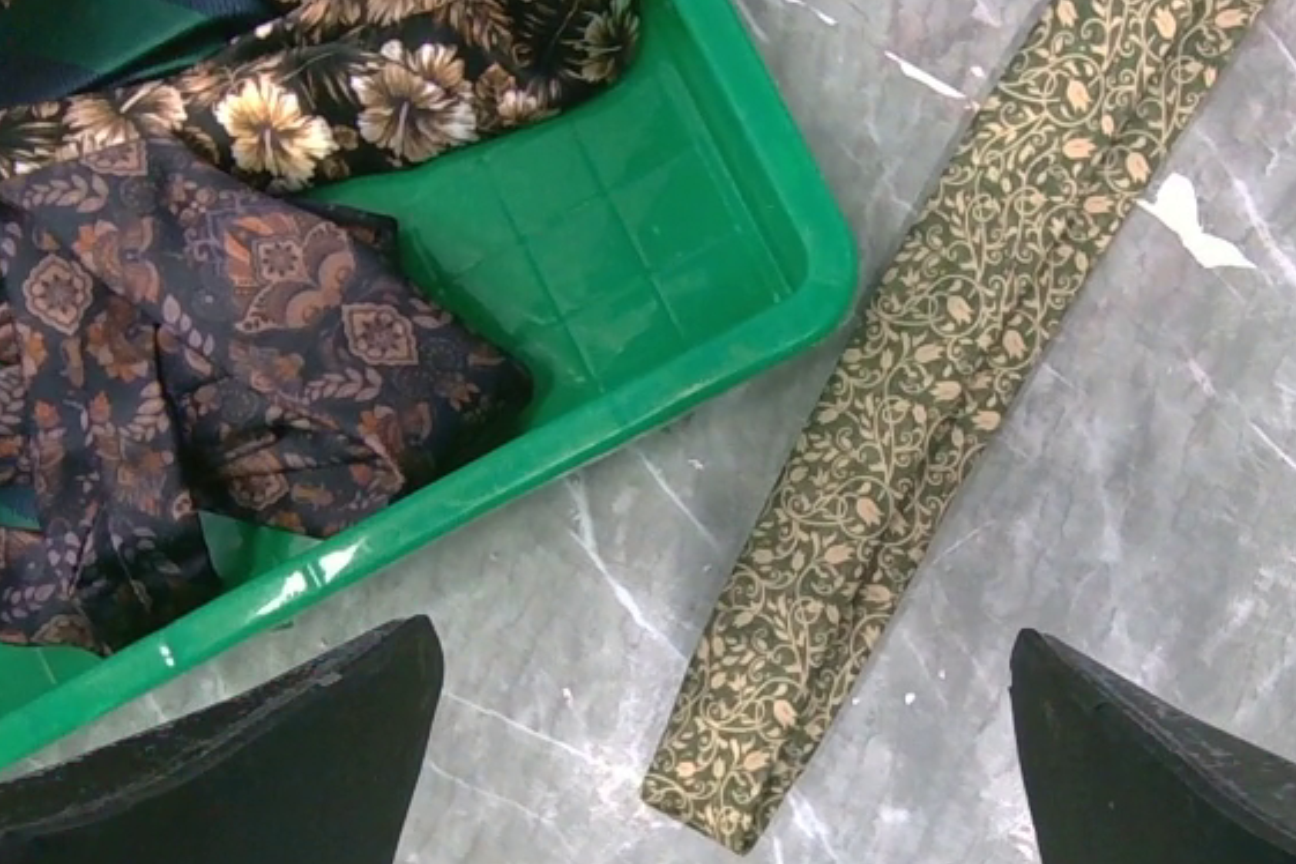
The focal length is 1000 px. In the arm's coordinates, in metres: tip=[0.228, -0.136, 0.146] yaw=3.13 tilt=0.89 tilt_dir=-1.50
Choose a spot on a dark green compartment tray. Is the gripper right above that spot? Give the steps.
Dark green compartment tray: pixel (624, 236)
Where the gripper would land: (784, 597)
Offset right in the image ~ -0.048 m
Offset up in the image ~ 0.101 m
Image right, in the arm's axes = (cos(yaw), sin(yaw)) = (cos(3.13), sin(3.13)) = (-1.000, 0.012)
Image up, in the arm's axes = (-sin(yaw), cos(yaw)) = (-0.012, -1.000)
Move = offset right * image right + offset up * image up = -0.048 * (-1.000, 0.012) + 0.101 * (-0.012, -1.000) = (0.047, -0.102) m
Target = tip + move = (0.228, -0.136) + (0.047, -0.102) = (0.275, -0.238) m
Distance to move = sqrt(0.047**2 + (-0.102)**2) = 0.112 m
Lined up (within 0.02 m)? 0.112 >= 0.02, so no
